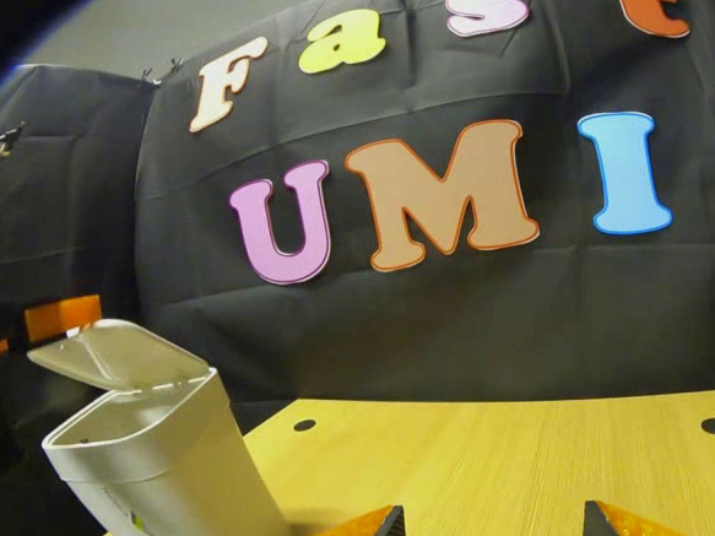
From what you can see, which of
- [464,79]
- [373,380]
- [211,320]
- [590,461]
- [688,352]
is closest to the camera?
[590,461]

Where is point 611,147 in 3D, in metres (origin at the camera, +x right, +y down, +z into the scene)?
(0.470, -0.312, 0.676)

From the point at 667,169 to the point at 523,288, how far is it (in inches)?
16.72

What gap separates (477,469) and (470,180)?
617mm

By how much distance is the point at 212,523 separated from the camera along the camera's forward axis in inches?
12.62

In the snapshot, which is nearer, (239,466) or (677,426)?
(239,466)

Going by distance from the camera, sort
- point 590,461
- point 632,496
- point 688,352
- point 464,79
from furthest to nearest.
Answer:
point 464,79 → point 688,352 → point 590,461 → point 632,496

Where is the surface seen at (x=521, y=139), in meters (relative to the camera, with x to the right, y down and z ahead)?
(0.304, -0.317, 0.751)

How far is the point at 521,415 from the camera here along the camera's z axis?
0.673 m

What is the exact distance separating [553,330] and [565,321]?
33mm

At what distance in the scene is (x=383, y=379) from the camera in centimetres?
90.4

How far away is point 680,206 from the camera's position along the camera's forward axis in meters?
0.619

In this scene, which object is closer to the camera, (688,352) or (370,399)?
(688,352)

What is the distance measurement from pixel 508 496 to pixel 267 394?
0.762 meters

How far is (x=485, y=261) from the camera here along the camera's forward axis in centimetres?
78.8

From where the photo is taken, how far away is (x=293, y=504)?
0.528 metres

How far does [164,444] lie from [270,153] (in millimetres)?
843

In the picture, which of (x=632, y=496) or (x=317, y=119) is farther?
(x=317, y=119)

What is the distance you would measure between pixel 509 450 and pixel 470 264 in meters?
0.423

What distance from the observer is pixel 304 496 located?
54.8cm

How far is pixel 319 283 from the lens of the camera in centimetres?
94.8

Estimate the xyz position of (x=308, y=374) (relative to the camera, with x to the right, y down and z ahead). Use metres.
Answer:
(-0.130, 0.291, 0.987)

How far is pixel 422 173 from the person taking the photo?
83.5 centimetres
